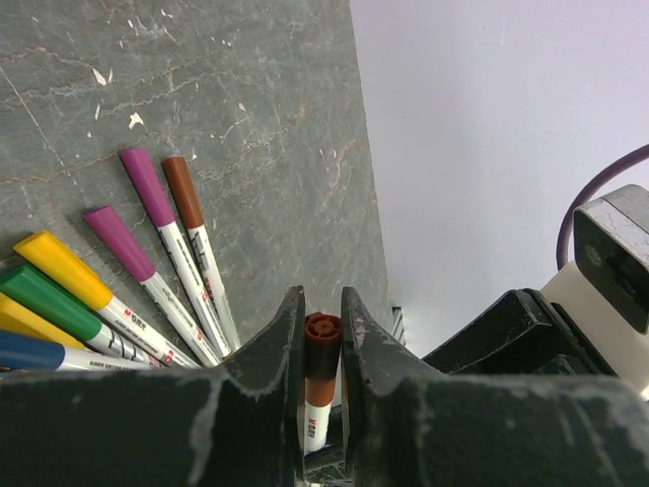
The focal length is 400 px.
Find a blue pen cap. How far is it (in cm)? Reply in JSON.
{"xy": [23, 352], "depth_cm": 12.8}
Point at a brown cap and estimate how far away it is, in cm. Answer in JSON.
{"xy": [176, 171], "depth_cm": 21.9}
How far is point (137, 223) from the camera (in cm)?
20.2
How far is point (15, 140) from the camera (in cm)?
15.0
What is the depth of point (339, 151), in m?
0.52
